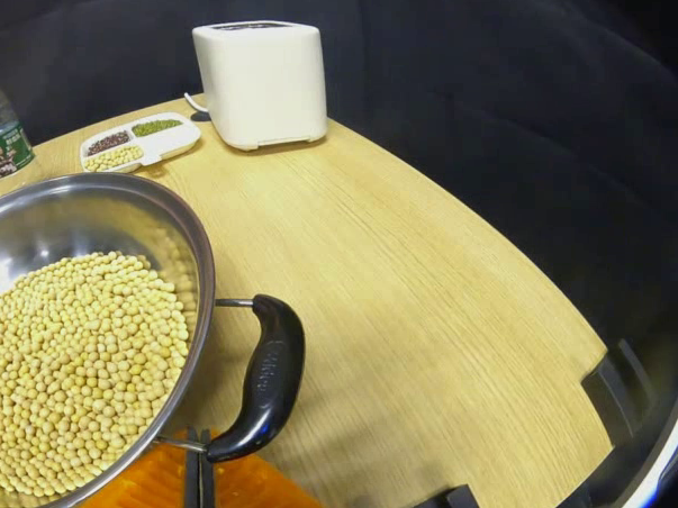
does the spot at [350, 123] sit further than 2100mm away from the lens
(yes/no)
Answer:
No
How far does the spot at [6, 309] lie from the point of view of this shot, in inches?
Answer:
About 6.8in
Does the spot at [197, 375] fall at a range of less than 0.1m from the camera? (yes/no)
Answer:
No
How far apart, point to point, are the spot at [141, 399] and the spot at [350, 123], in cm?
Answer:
About 85.3cm
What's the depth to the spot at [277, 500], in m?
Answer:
About 0.082m
